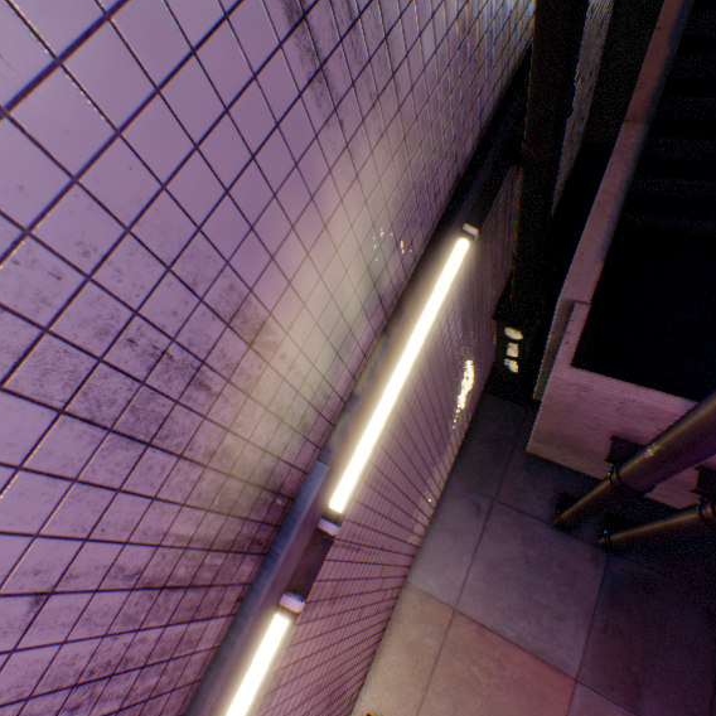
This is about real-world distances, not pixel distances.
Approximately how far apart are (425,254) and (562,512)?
3.85 m

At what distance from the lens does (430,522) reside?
230 inches

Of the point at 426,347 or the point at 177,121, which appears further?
the point at 426,347

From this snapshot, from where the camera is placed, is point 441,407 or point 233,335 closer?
point 233,335

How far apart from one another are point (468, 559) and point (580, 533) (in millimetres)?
1506

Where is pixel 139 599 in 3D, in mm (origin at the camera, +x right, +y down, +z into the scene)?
(-702, 779, 1299)

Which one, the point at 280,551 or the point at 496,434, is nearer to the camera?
the point at 280,551

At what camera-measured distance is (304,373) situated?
5.74 ft

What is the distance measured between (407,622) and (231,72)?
6.16 metres

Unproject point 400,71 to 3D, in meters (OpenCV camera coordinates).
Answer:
(0.18, -1.20, 1.70)

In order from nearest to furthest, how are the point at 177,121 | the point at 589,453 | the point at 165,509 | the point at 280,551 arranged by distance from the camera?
the point at 177,121, the point at 165,509, the point at 280,551, the point at 589,453

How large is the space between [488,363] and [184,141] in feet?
19.2

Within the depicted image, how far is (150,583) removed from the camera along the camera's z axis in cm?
132

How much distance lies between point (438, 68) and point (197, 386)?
1.89m

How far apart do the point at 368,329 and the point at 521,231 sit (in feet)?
8.27

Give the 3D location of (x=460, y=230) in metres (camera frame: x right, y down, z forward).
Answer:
(0.70, -0.86, 2.74)

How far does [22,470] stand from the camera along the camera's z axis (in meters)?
0.88

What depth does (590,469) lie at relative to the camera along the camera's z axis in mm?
4041

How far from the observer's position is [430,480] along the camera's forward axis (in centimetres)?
501

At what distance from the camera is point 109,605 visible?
120 cm

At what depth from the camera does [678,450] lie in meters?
1.93

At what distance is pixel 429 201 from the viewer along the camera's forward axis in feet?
7.76

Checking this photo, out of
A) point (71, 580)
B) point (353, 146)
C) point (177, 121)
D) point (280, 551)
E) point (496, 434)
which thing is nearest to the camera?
point (177, 121)
